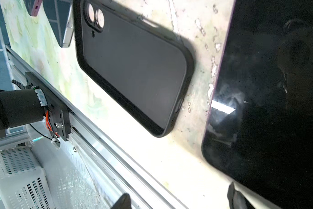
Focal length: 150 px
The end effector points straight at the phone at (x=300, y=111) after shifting 5.7 centimeters to the right and 5.6 centimeters up.
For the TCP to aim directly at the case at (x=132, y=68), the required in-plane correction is 4.0 centimeters to the left and 5.9 centimeters up.
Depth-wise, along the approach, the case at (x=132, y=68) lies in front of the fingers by 7.7 centimeters.
